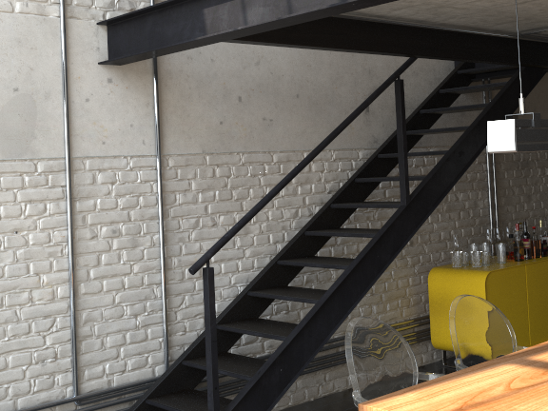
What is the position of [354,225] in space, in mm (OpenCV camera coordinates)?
(593, 150, 6208)

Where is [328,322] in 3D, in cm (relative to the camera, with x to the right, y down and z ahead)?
(31, 66, 480)

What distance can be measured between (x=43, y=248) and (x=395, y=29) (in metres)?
2.37

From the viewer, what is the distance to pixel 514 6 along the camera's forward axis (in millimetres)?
4672

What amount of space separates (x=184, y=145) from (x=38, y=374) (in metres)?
1.54

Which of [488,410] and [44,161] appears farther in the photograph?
[44,161]

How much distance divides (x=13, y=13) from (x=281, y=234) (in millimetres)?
2229

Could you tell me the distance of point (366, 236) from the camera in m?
5.16

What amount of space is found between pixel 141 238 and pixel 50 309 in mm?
657

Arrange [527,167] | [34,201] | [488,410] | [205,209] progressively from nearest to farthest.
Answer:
[488,410], [34,201], [205,209], [527,167]

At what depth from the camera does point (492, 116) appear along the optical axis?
579 centimetres

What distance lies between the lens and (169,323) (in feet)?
17.1

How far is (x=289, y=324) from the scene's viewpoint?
5.01 m

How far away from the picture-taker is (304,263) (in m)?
5.26

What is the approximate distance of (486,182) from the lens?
7237mm

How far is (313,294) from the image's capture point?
503cm

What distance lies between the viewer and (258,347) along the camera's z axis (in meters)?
5.65

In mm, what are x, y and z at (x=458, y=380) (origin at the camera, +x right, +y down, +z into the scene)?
(732, 692, 3369)

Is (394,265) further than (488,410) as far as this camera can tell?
Yes

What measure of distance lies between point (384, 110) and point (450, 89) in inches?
21.3

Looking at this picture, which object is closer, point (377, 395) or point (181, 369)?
point (377, 395)

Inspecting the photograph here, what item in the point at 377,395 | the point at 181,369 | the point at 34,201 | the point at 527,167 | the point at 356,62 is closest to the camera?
the point at 377,395

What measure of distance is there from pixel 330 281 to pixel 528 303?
1.65m
